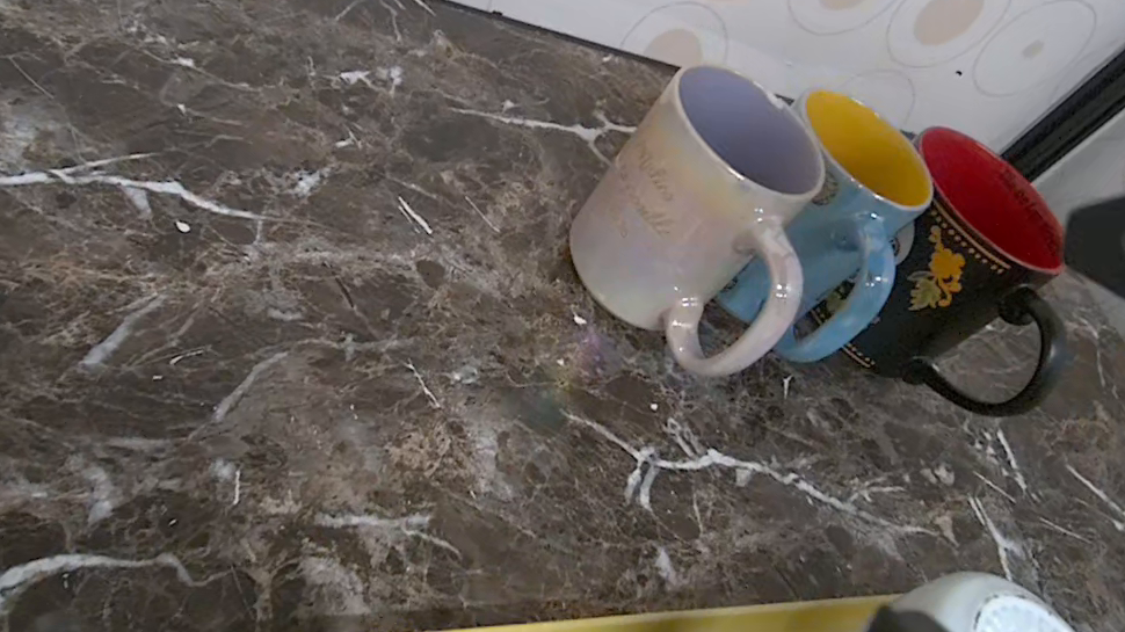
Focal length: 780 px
The white mug seen at <717, 168> is where the black handle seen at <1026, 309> has to end up. Which way does it move, left or right?
left
Is the white mug seen at <717, 168> thinner than 15 centimetres across?
yes
Imagine someone sliding the red-lined mug seen at <980, 260> over to the white mug seen at <717, 168>. Right or left, in the image?
left
